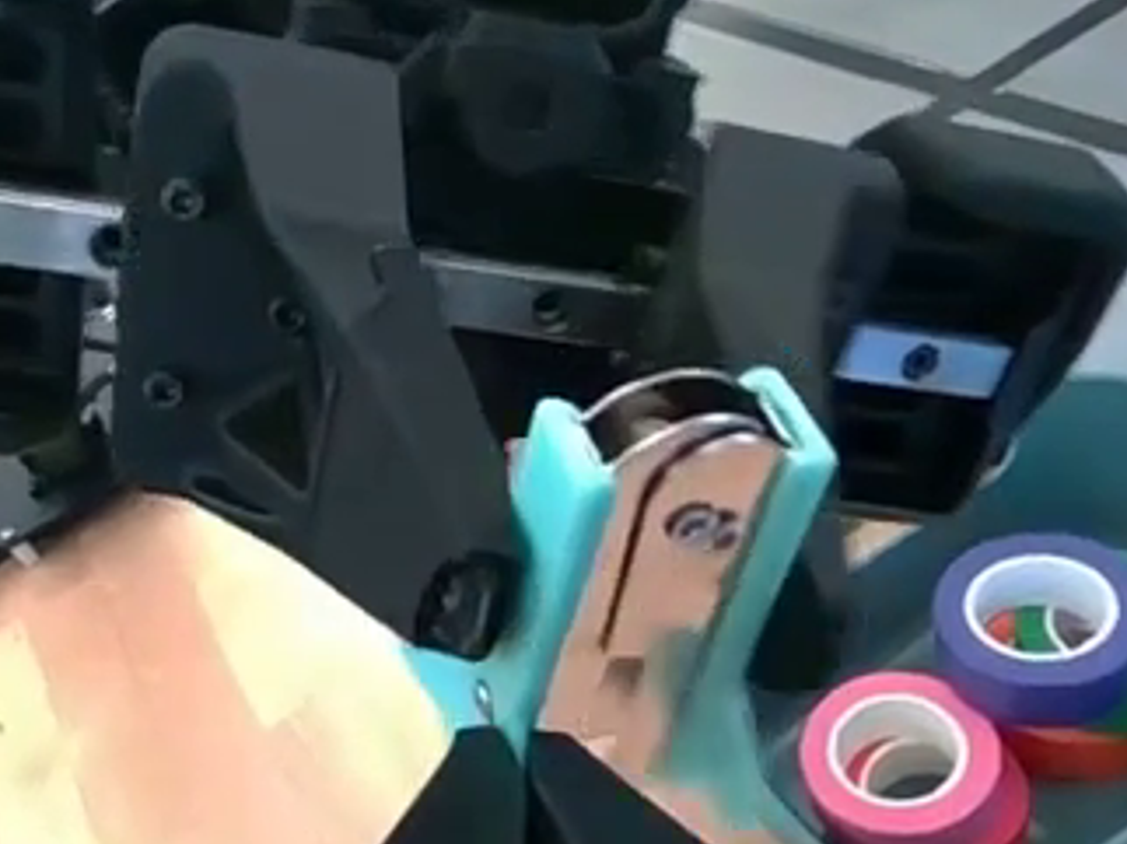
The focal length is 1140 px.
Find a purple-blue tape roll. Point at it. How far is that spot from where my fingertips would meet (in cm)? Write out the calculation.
Where the fingertips would meet: pixel (524, 782), depth ~ 10.9 cm
Purple-blue tape roll: pixel (1037, 691), depth ~ 34.5 cm
Ahead = object depth - fingertip depth = 34.5 - 10.9 = 23.6 cm
Right of the fingertips ~ 18.0 cm
Down from the fingertips ~ 1.3 cm
Straight-line distance = sqrt(ahead**2 + right**2 + down**2) = sqrt(23.6**2 + 18.0**2 + 1.3**2) = 29.7 cm
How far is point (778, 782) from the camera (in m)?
0.427
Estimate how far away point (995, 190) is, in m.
0.158
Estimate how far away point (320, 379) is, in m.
0.135
